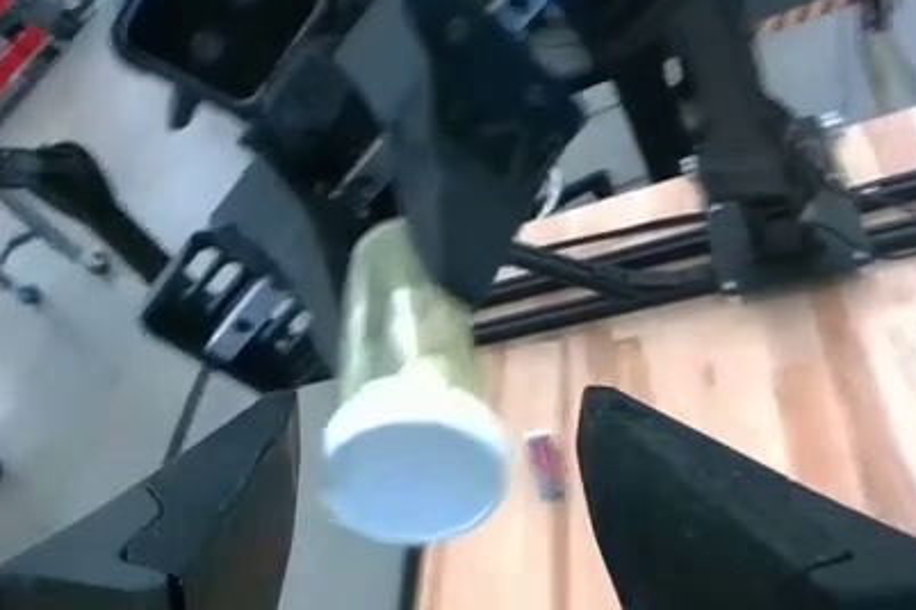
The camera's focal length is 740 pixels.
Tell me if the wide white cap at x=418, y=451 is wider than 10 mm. yes
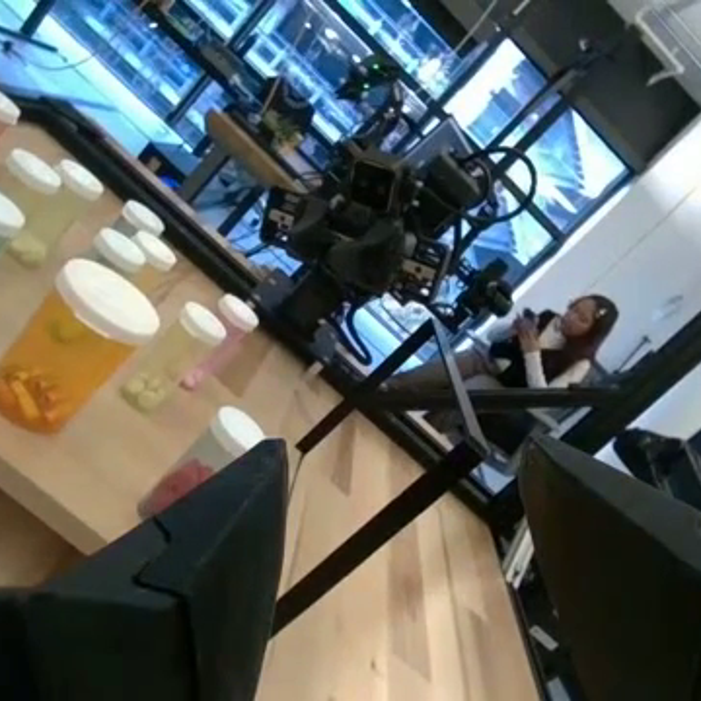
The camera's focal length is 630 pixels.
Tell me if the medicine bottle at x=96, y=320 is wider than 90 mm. no
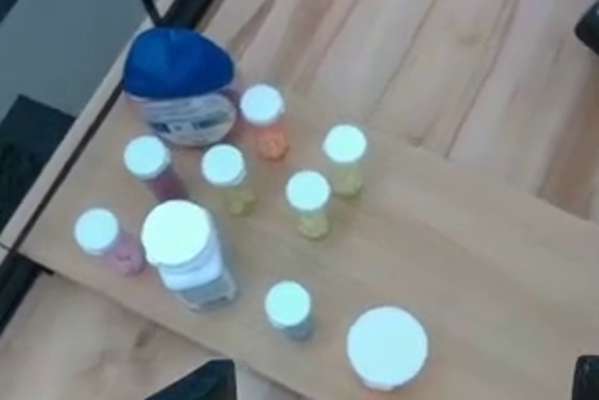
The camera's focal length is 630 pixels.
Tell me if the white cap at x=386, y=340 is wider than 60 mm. no
